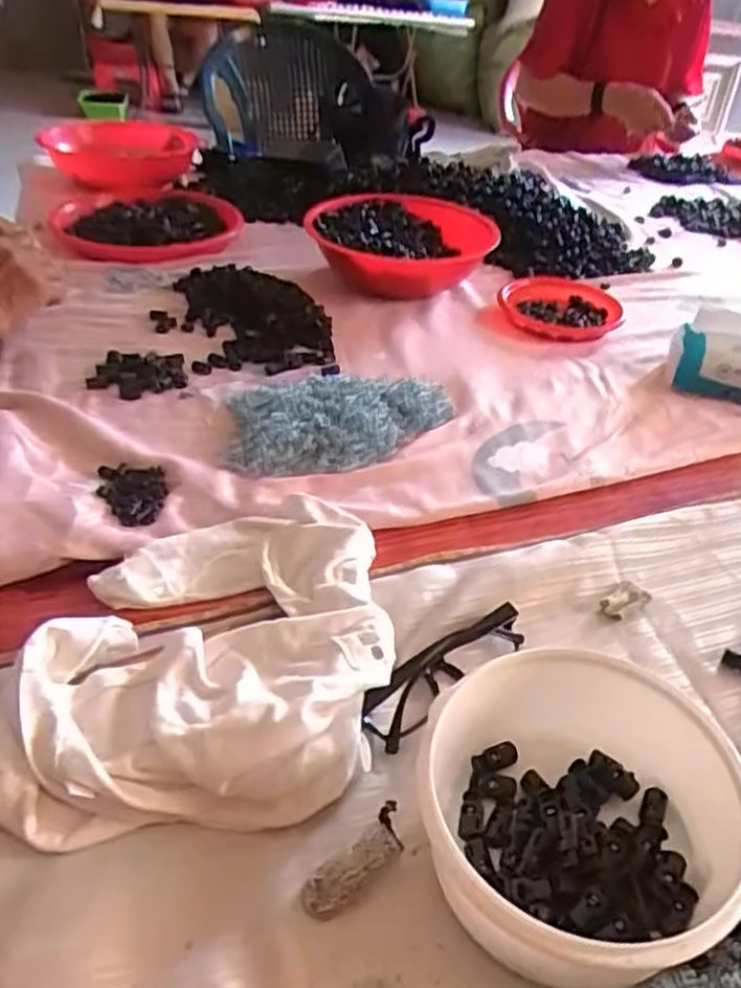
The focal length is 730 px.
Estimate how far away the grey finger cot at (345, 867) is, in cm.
37.8
